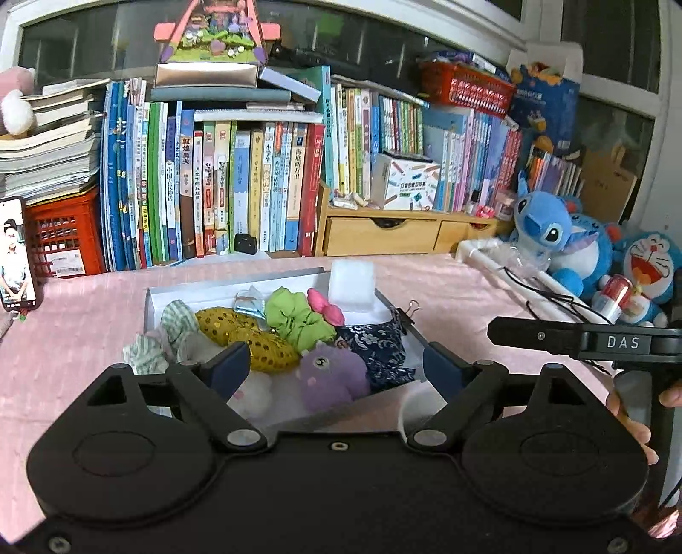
Which of these is closer to the viewer: the surface at (479, 346) or the surface at (368, 236)?

The surface at (479, 346)

Where in the image can you see the green fabric scrunchie? (Use "not visible" if it's out of view.)

(296, 317)

At which pixel can you see a white foam block, and how far away, in inches? (Use "not visible" if it's out of view.)

(353, 279), 16 inches

Check whether the camera can see a pink tablecloth.

Yes

Estimate the extra distance from the camera to the fluffy purple plush toy at (330, 377) compared with the surface at (536, 393). Give it in inches. Round it. (Use "not visible" if it's out of view.)

About 9 inches

Is the surface at (422, 160) at a shallower depth than the surface at (434, 434)?

No

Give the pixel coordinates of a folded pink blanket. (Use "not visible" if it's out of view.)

not visible

